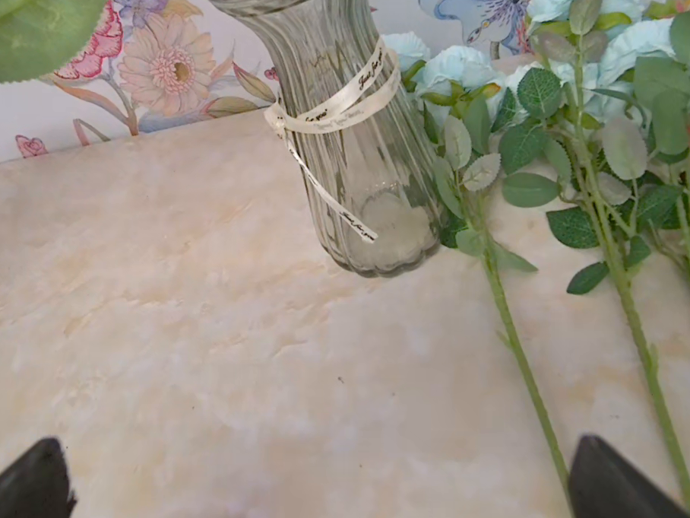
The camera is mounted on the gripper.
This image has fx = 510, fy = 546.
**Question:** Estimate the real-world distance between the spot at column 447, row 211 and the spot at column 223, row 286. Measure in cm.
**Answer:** 19.1

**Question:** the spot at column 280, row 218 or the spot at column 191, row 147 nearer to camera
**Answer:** spot at column 280, row 218

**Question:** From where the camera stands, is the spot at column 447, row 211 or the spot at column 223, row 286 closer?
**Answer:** spot at column 447, row 211

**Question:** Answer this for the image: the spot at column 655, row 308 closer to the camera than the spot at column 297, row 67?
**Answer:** No.

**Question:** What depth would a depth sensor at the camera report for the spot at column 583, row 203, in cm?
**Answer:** 35.0

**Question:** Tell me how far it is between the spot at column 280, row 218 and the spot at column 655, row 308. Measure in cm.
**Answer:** 28.1

